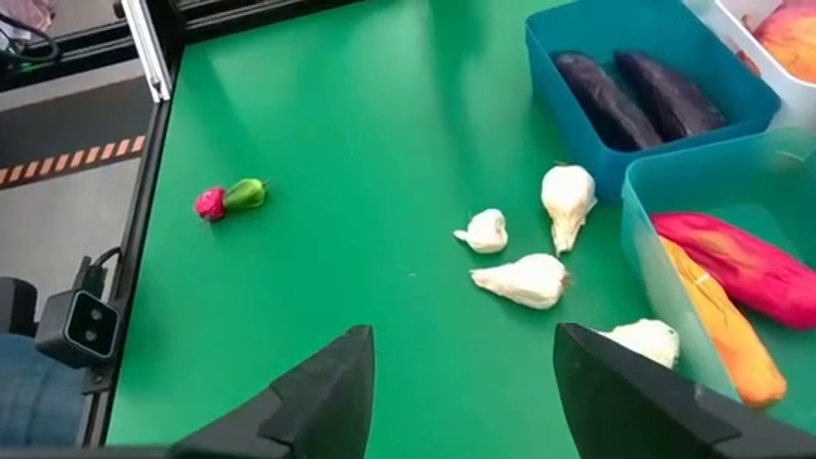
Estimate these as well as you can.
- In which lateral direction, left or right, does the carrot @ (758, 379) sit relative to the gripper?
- Right
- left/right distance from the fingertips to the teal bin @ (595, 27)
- 16.0 cm right
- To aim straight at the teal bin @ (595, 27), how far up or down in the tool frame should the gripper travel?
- 10.9 cm up
